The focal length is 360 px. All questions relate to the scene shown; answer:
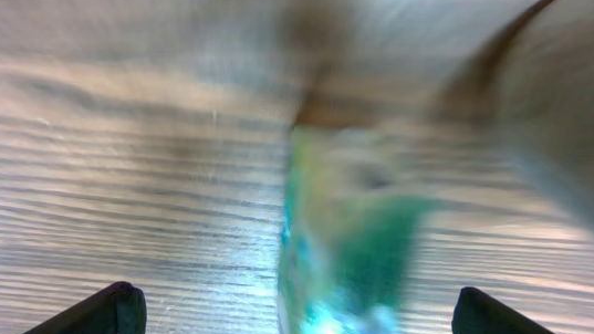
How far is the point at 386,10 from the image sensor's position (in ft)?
0.338

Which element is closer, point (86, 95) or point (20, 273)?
point (86, 95)

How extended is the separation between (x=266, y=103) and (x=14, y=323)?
0.153 meters

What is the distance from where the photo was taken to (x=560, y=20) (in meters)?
0.102

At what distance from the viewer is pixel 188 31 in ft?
0.354

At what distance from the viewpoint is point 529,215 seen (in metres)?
0.124

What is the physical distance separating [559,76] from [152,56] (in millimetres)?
123

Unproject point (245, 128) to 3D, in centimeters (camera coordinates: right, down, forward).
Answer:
(-1.7, -1.2, 11.8)

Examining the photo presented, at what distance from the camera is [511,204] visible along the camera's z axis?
0.123m

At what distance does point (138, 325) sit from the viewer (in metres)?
0.097

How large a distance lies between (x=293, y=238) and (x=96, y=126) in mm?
78

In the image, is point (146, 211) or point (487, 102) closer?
point (487, 102)

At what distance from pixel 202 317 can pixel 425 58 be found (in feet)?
0.428

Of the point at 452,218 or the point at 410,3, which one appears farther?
the point at 452,218

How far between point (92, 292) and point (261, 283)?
2.84 inches

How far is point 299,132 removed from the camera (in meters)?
0.118

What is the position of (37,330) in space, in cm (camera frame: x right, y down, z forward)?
(-4.9, 3.1, 6.6)

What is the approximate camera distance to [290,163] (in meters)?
0.122

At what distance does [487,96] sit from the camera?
0.362 ft

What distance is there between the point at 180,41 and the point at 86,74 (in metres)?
0.033

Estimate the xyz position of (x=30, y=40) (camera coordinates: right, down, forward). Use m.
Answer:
(-0.083, -0.039, 0.111)
